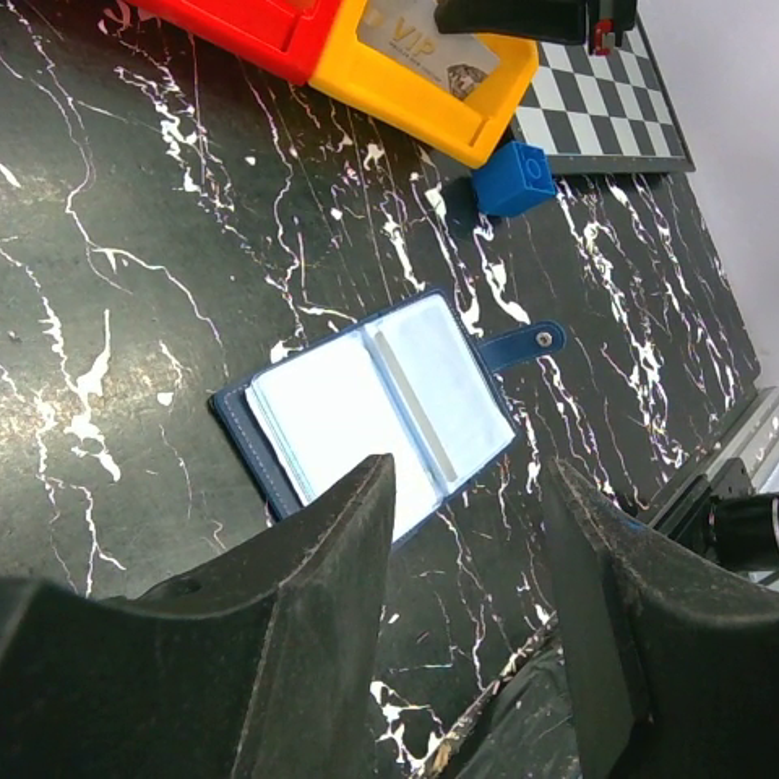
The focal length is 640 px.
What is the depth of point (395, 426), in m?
0.311
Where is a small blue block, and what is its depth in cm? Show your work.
Pixel: (513, 182)
Edges: (474, 190), (547, 168)
Size in the image = sqrt((547 - 474)**2 + (190 - 168)**2) = 76 px
Actual size ~ 4.9 cm
Depth = focal length * actual size / size in the image = 640 * 4.9 / 76 = 41.3 cm
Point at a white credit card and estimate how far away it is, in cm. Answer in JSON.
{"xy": [398, 28], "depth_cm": 33.5}
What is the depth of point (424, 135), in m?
0.352
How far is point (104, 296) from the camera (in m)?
0.240
